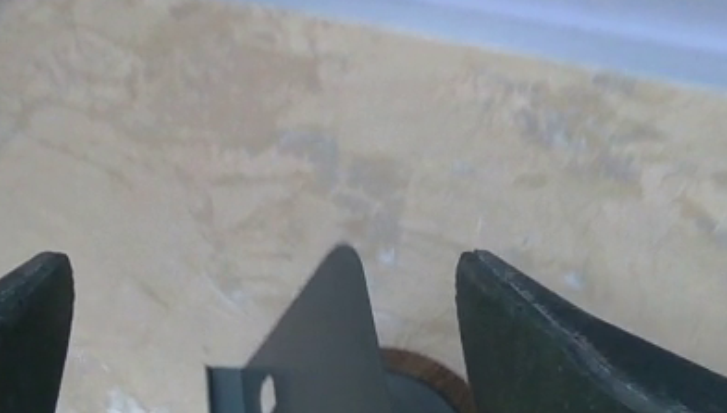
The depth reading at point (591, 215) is 35 cm.
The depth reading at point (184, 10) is 45 cm.
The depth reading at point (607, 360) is 10 cm.
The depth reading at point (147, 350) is 35 cm.
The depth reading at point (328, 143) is 39 cm.
